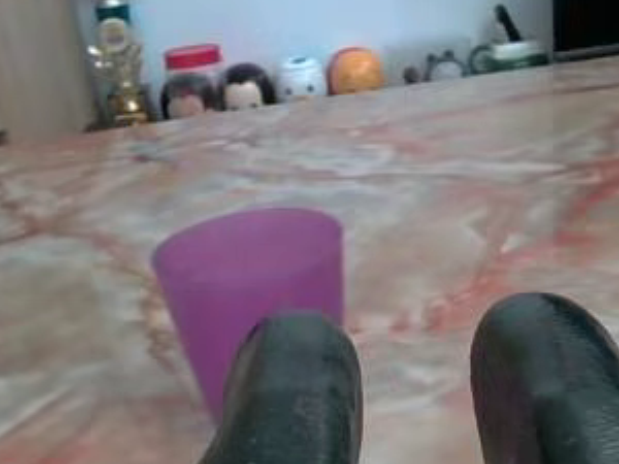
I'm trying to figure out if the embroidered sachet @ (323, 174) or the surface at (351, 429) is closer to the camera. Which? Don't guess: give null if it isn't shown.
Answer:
null
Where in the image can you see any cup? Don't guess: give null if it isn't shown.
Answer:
(250, 293)
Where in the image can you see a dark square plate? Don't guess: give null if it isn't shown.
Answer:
null
